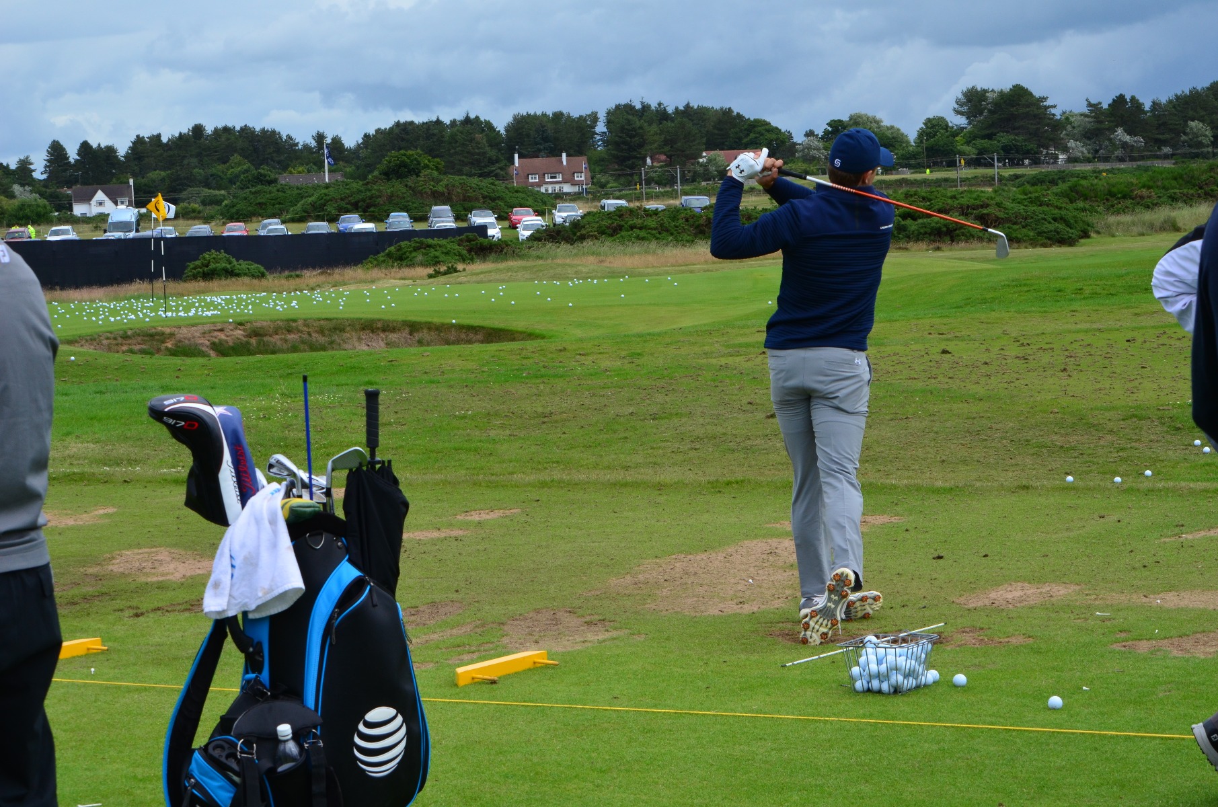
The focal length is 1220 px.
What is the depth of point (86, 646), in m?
6.434
